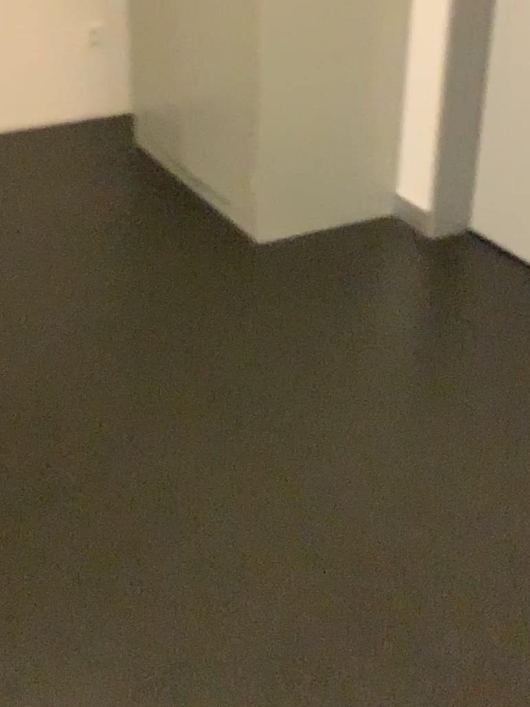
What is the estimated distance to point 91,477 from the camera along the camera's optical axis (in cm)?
237

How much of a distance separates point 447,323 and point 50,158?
5.63ft

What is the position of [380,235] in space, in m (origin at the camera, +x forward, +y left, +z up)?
(3.47, -0.36, 0.37)

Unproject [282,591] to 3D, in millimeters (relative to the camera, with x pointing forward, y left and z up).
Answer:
(2106, -31, -432)

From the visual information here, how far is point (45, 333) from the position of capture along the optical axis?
2.87m

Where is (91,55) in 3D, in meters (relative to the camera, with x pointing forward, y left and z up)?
(4.22, 0.68, 1.16)

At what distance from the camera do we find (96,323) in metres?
2.93

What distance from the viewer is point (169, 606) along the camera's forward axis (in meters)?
2.06

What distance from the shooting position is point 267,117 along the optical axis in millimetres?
3186

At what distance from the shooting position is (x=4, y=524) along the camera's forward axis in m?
2.23

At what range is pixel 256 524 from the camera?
2.27m

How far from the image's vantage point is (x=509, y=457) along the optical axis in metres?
2.48

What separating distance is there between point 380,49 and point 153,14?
1.02 metres

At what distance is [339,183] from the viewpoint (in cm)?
342
